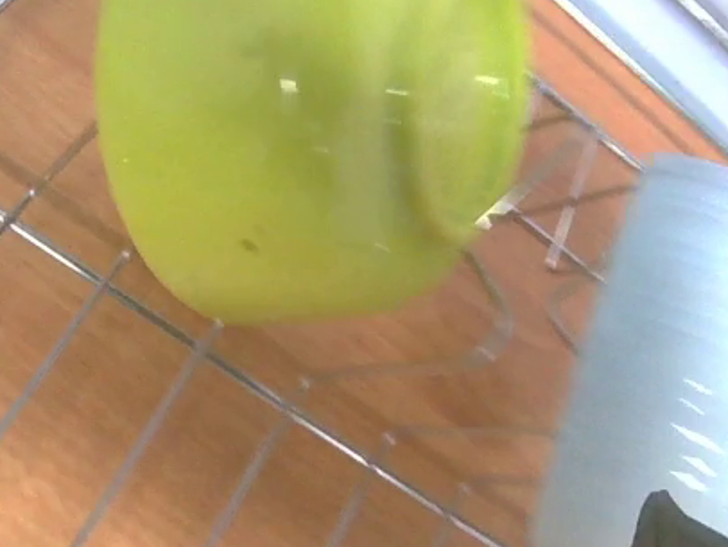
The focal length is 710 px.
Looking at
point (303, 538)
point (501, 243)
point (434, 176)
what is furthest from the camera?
point (501, 243)

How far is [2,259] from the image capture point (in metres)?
0.196

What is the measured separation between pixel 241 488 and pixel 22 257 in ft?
0.311

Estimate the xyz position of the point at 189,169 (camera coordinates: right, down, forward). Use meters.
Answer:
(-0.032, -0.019, 0.127)

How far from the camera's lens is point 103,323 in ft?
0.671

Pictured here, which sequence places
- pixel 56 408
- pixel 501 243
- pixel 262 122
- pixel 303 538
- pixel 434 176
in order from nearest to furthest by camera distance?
pixel 262 122 → pixel 434 176 → pixel 56 408 → pixel 303 538 → pixel 501 243

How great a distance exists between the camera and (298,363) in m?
0.231

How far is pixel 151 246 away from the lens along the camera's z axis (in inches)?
5.47

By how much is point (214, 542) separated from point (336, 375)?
0.066 metres

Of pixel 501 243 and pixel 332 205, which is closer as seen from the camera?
pixel 332 205

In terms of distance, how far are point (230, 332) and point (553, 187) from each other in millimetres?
159

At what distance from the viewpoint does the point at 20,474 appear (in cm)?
18.2

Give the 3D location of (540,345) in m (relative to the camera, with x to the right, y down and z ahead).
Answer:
(0.068, 0.028, 0.281)

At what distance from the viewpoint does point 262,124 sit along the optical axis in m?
0.122

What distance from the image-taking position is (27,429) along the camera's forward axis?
7.34 inches

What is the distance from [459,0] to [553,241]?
0.579 feet

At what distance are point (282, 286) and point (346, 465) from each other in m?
0.106

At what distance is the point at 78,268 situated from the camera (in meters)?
0.205

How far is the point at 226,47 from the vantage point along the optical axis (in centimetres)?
11.9

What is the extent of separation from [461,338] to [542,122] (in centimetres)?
10.7

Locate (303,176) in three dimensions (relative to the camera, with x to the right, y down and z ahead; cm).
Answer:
(-1.1, -1.7, 12.6)

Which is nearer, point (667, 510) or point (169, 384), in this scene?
point (667, 510)
